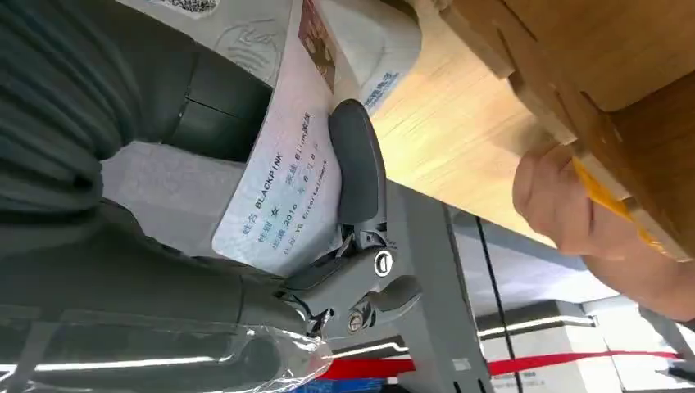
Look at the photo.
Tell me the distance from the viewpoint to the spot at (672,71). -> Around 11.6 centimetres.
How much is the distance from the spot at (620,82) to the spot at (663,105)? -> Around 1.5 centimetres.
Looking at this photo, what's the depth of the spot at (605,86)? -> Around 12.3 centimetres.
